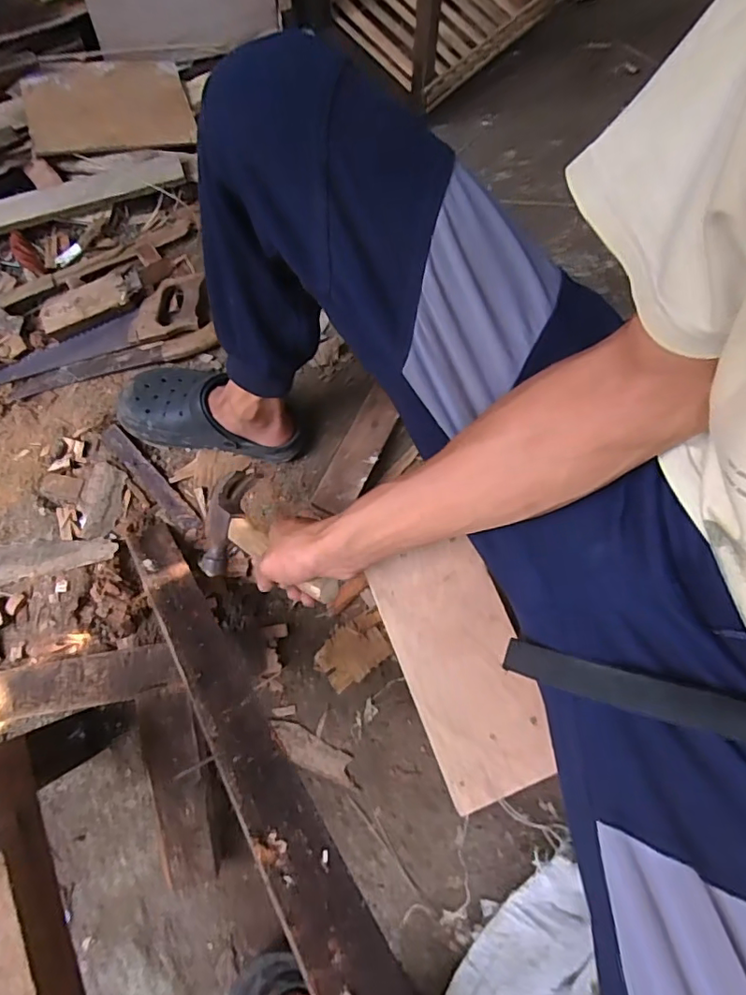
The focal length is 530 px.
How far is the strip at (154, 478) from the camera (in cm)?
79.8
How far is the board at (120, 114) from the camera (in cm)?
89.5
